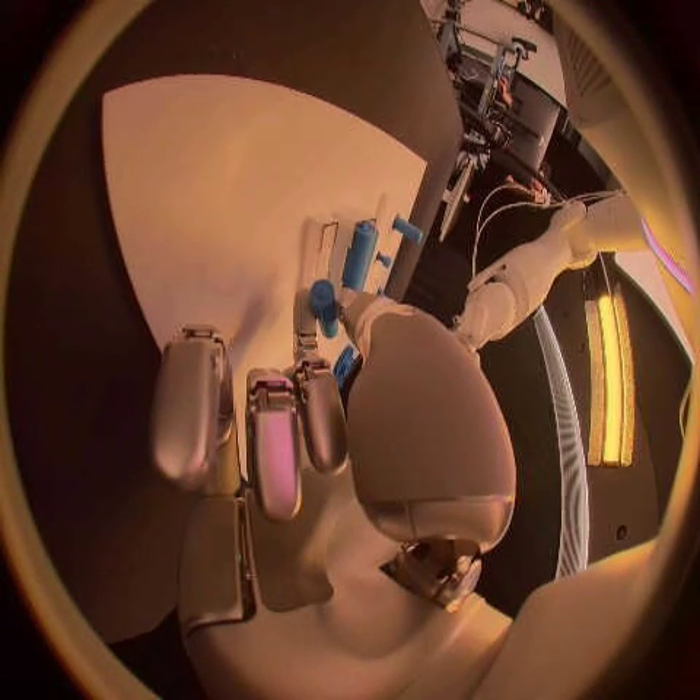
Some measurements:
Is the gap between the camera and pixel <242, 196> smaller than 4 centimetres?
No
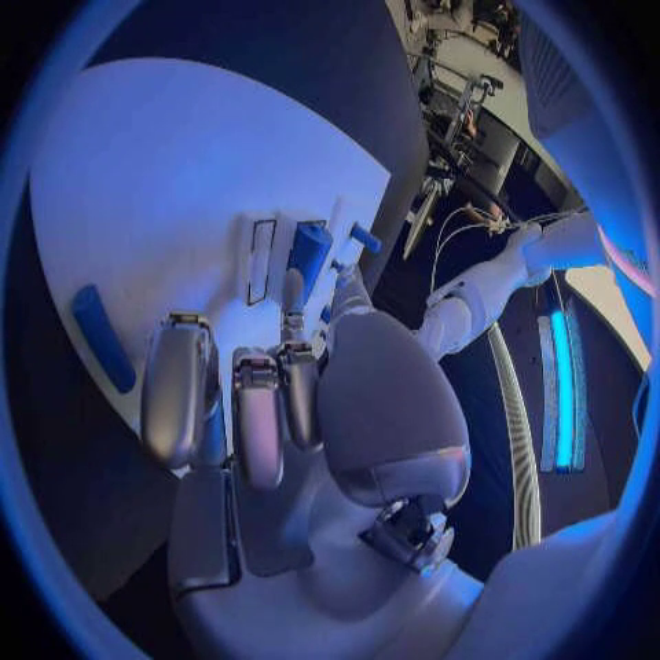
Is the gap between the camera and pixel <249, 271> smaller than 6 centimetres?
No
